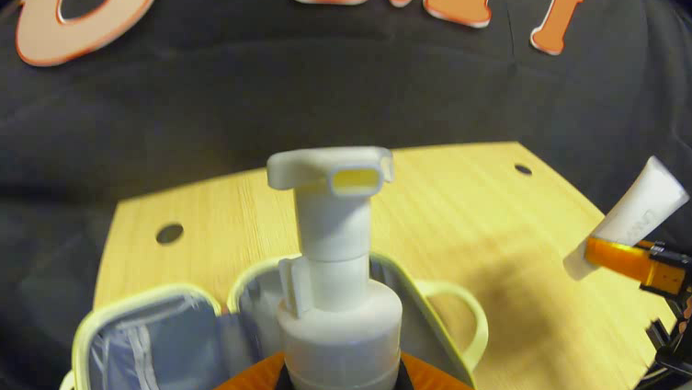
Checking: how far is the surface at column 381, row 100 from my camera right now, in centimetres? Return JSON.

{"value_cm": 53.7}

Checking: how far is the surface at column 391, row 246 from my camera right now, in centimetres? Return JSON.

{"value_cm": 42.7}

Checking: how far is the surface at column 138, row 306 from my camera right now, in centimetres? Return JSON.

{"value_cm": 26.7}

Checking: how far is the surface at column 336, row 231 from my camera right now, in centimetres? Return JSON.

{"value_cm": 8.7}

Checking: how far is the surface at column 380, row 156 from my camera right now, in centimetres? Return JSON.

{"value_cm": 8.4}

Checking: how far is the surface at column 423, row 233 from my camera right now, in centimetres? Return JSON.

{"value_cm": 45.2}

